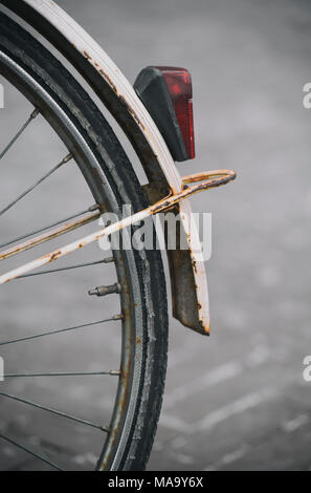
Measure the width of the reflector housing from the image.
A: 3 cm B: 7 cm C: 4 cm D: 2 cm
Answer:
C
What's the range from the camera to the valve stem?
A: 83 cm B: 42 cm
Answer:
A
What length does the valve stem have?
A: 3 cm B: 2 cm
Answer:
A
The length of the reflector housing is what?
A: 9 cm B: 26 cm C: 16 cm
Answer:
A
Camera distance of the bicycle spoke located at (65, 374)?
A: 56 cm B: 89 cm
Answer:
B
Report the longest visible dimension of the red reflector.
A: 6 cm B: 18 cm C: 13 cm D: 9 cm
Answer:
D
How far is the reflector housing from where the picture was taken?
A: 79 cm B: 172 cm
Answer:
A
